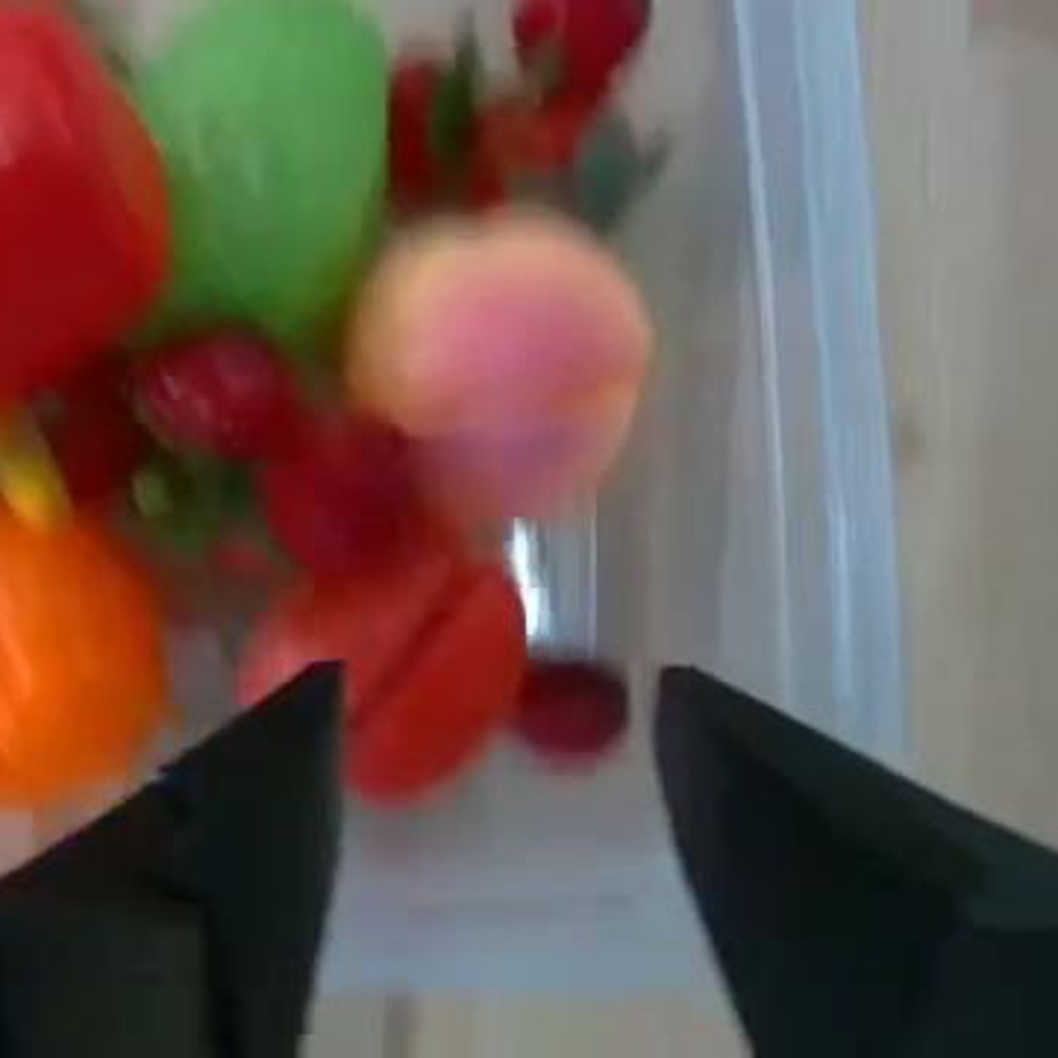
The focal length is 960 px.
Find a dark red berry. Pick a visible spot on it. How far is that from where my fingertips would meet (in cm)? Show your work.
Where the fingertips would meet: pixel (504, 704), depth ≈ 11.0 cm
Dark red berry: pixel (574, 695), depth ≈ 17.1 cm
Ahead = object depth − fingertip depth = 17.1 − 11.0 = 6.1 cm
Right of the fingertips ≈ 1.8 cm
Down from the fingertips ≈ 0.9 cm
Total distance = √(ahead² + right² + down²) = √(6.1² + 1.8² + 0.9²) = 6.4 cm
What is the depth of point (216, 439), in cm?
13.9
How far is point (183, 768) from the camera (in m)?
0.078
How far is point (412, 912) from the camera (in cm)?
18.4
